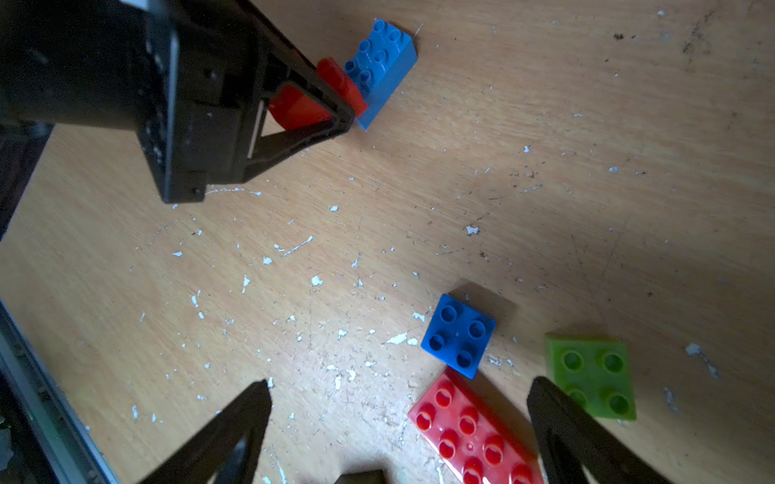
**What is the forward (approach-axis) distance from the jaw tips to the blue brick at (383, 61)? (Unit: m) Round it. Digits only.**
0.16

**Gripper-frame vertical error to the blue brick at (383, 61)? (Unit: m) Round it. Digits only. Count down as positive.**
-0.11

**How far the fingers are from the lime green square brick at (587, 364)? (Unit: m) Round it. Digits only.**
0.10

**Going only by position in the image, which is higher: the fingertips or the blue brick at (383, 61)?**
the blue brick at (383, 61)

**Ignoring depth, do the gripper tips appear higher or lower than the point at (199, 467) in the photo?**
higher

